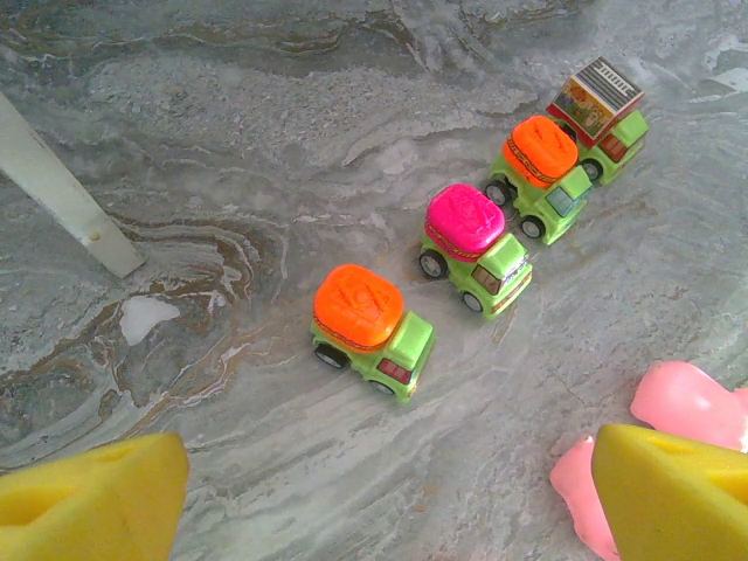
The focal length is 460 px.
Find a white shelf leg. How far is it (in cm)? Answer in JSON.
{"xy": [29, 163], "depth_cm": 11.7}
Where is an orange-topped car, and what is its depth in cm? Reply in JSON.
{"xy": [365, 330], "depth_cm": 15.4}
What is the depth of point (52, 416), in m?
0.161
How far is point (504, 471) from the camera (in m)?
0.178
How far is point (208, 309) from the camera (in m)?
0.184
